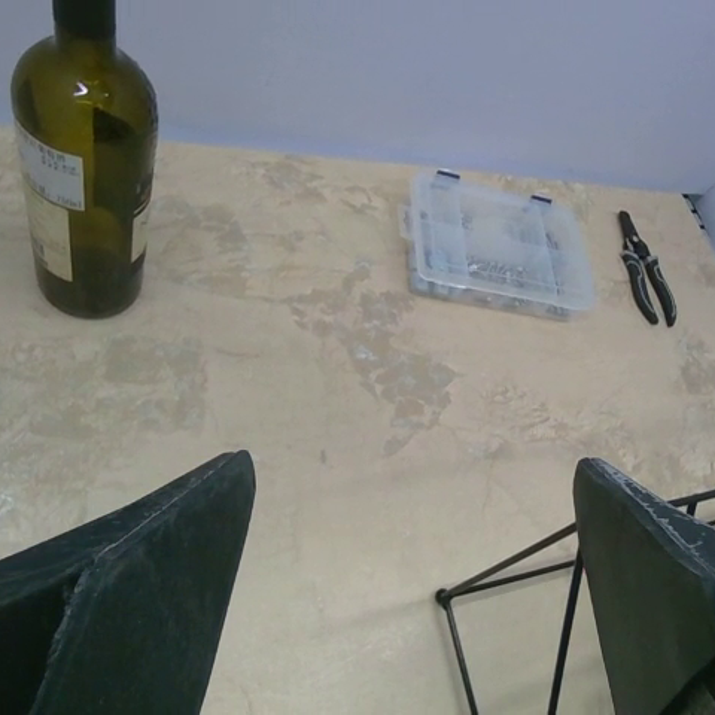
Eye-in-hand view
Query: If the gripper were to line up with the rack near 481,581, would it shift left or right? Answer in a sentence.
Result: In this image, the rack sits on the gripper's right.
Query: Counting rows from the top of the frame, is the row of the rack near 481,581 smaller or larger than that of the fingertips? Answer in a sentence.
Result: The row number is larger for the rack near 481,581.
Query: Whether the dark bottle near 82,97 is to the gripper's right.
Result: No.
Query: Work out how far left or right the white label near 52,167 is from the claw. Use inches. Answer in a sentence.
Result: The lateral shift required before the jaws line up with the white label near 52,167 is 8.5in left.
